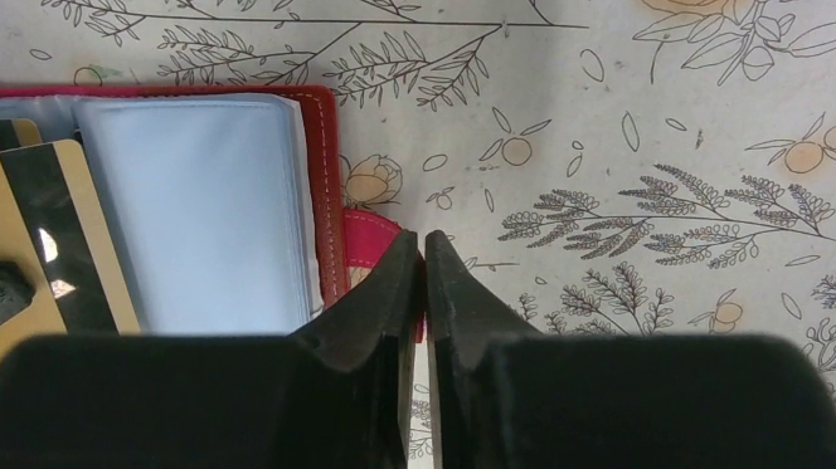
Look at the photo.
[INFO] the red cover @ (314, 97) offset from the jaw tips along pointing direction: 4.0 centimetres
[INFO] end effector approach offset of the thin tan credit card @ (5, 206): 1.0 centimetres
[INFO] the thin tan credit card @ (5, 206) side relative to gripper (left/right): left
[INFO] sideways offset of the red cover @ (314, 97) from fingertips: 3.2 centimetres to the left
